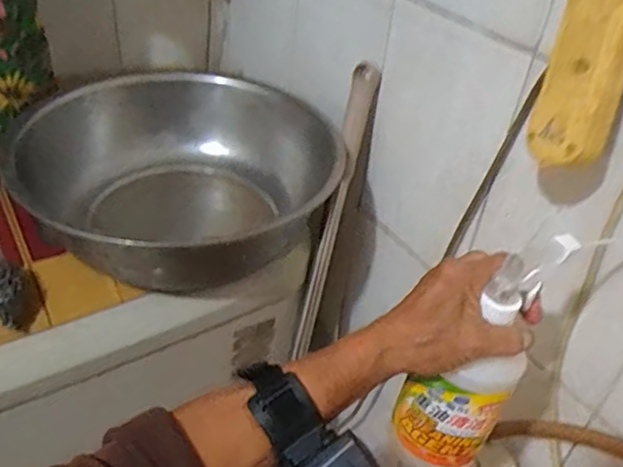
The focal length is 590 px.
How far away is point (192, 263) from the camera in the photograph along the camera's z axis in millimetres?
586

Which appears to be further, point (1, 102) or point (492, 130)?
point (1, 102)

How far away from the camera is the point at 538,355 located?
0.610 meters

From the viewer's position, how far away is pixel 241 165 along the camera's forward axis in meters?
0.837

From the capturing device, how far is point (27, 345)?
1.982ft

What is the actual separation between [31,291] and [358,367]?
406mm

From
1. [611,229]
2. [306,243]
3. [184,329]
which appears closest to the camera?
[611,229]

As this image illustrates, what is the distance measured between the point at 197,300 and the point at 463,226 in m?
0.314

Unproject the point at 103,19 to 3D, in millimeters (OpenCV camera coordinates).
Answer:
(-319, -329, 895)

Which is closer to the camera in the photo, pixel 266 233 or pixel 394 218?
pixel 266 233

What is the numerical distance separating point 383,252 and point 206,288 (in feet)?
0.882

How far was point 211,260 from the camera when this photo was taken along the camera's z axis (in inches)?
23.50

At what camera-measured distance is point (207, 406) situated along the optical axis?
37.4 cm

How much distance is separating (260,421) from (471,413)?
153 millimetres

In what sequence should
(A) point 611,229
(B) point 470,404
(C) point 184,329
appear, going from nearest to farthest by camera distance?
(B) point 470,404, (A) point 611,229, (C) point 184,329

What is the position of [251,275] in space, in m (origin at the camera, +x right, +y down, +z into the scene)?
(-0.072, 0.051, 0.705)

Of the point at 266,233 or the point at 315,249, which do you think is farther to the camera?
the point at 315,249

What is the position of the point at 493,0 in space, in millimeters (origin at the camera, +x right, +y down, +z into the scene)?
(173, -221, 558)

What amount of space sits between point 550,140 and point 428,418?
0.766 ft

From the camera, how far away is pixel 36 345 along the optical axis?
1.993 ft

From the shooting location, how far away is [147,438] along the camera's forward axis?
360 millimetres

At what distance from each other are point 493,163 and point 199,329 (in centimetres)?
38.2

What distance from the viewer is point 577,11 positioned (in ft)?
1.436
